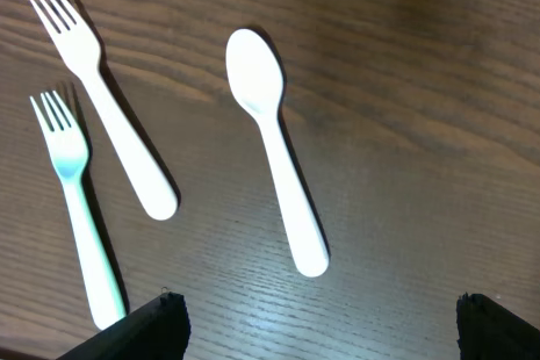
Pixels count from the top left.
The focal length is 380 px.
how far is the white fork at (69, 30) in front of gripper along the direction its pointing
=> 18.9 cm
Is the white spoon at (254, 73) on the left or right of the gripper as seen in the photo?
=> left
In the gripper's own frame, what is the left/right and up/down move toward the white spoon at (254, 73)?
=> left: 3.9 cm / up: 2.9 cm
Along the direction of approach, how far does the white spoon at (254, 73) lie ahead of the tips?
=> 16.9 cm
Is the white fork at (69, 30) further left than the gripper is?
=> yes
